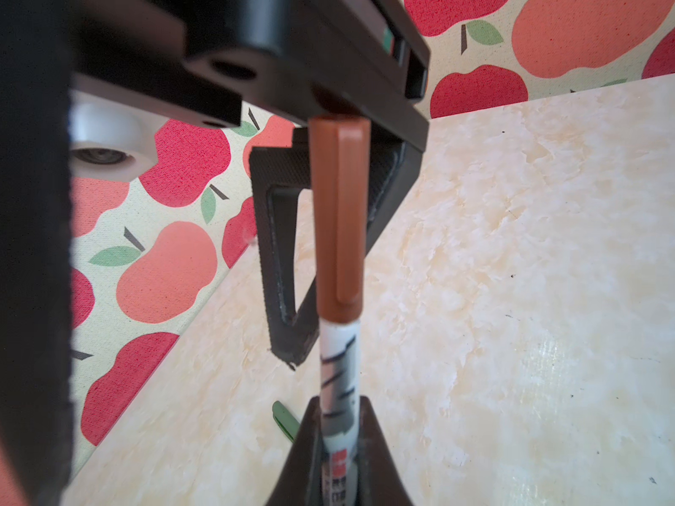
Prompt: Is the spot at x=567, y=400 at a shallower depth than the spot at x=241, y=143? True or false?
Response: True

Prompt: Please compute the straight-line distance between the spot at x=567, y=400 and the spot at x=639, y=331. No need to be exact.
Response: Around 8 centimetres

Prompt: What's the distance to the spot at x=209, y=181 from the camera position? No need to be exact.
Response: Around 58 centimetres

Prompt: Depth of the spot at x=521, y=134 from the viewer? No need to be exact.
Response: Around 43 centimetres

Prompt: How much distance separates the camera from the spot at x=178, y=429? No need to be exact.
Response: Around 38 centimetres

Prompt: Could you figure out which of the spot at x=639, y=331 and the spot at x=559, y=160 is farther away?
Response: The spot at x=559, y=160

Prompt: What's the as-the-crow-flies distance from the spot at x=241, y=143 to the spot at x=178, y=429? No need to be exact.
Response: Around 51 centimetres

